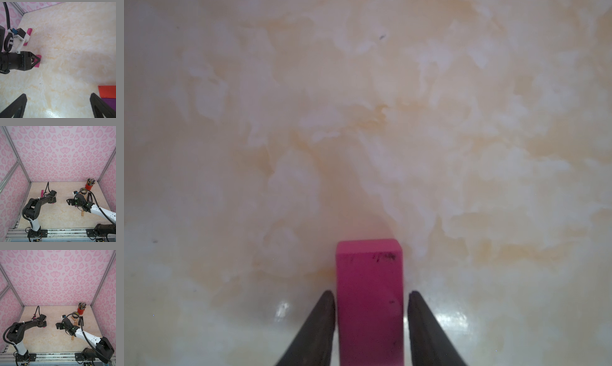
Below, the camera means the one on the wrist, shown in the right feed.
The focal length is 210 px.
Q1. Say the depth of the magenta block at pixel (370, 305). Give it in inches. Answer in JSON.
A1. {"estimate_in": 3.2}

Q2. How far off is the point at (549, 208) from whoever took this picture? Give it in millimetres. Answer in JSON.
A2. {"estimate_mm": 103}

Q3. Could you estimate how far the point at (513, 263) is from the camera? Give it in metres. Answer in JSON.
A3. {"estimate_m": 0.104}

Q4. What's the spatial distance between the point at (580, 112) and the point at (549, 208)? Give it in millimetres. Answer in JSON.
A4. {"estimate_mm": 46}

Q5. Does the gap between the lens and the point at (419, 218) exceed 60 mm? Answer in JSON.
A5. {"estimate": true}

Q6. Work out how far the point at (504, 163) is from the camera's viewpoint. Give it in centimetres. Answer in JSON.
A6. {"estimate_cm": 10.1}

